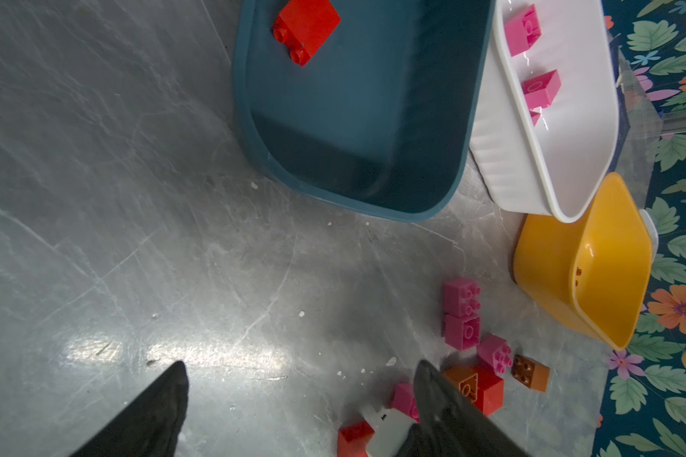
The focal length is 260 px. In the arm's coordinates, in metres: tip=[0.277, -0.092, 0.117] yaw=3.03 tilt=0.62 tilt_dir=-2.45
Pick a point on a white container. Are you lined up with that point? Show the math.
White container: at (523, 175)
Going straight down, the gripper lands at: (244, 296)
Gap right in the image ≈ 0.258 m
Gap up in the image ≈ 0.093 m
Image right, in the arm's axes = (cos(yaw), sin(yaw)) = (cos(3.03), sin(3.03)) = (-0.994, 0.111)
Image up, in the arm's axes = (-sin(yaw), cos(yaw)) = (-0.111, -0.994)
Move = gap right × image right + gap up × image up = 0.258 × (-0.994, 0.111) + 0.093 × (-0.111, -0.994) = (-0.267, -0.064) m
Target = tip + move = (0.277, -0.092) + (-0.267, -0.064) = (0.010, -0.156) m
Distance to move = √((-0.267)² + (-0.064)²) = 0.275 m
Lined up (within 0.02 m)? 0.275 ≥ 0.02, so no
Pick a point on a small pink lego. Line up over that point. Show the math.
Small pink lego: at (542, 87)
Going straight down, the gripper lands at: (244, 296)
Gap right in the image ≈ 0.322 m
Gap up in the image ≈ 0.190 m
Image right, in the arm's axes = (cos(yaw), sin(yaw)) = (cos(3.03), sin(3.03)) = (-0.994, 0.111)
Image up, in the arm's axes = (-sin(yaw), cos(yaw)) = (-0.111, -0.994)
Move = gap right × image right + gap up × image up = 0.322 × (-0.994, 0.111) + 0.190 × (-0.111, -0.994) = (-0.341, -0.153) m
Target = tip + move = (0.277, -0.092) + (-0.341, -0.153) = (-0.064, -0.245) m
Distance to move = √((-0.341)² + (-0.153)²) = 0.374 m
Already lined up (within 0.02 m)? 0.374 ≥ 0.02, so no
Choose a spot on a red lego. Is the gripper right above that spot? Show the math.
Red lego: at (306, 21)
Going straight down, the gripper lands at: (244, 296)
Gap right in the image ≈ 0.038 m
Gap up in the image ≈ 0.179 m
Image right, in the arm's axes = (cos(yaw), sin(yaw)) = (cos(3.03), sin(3.03)) = (-0.994, 0.111)
Image up, in the arm's axes = (-sin(yaw), cos(yaw)) = (-0.111, -0.994)
Move = gap right × image right + gap up × image up = 0.038 × (-0.994, 0.111) + 0.179 × (-0.111, -0.994) = (-0.058, -0.174) m
Target = tip + move = (0.277, -0.092) + (-0.058, -0.174) = (0.219, -0.266) m
Distance to move = √((-0.058)² + (-0.174)²) = 0.183 m
Lined up (within 0.02 m)? 0.183 ≥ 0.02, so no
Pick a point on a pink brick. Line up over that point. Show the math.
Pink brick: at (462, 290)
Going straight down, the gripper lands at: (244, 296)
Gap right in the image ≈ 0.225 m
Gap up in the image ≈ -0.017 m, after correcting for the viewing angle (in raw pixels, the point is above the landing spot)
Image right, in the arm's axes = (cos(yaw), sin(yaw)) = (cos(3.03), sin(3.03)) = (-0.994, 0.111)
Image up, in the arm's axes = (-sin(yaw), cos(yaw)) = (-0.111, -0.994)
Move = gap right × image right + gap up × image up = 0.225 × (-0.994, 0.111) + (-0.017) × (-0.111, -0.994) = (-0.222, 0.042) m
Target = tip + move = (0.277, -0.092) + (-0.222, 0.042) = (0.055, -0.050) m
Distance to move = √((-0.222)² + 0.042²) = 0.226 m
Already lined up (within 0.02 m)? 0.226 ≥ 0.02, so no
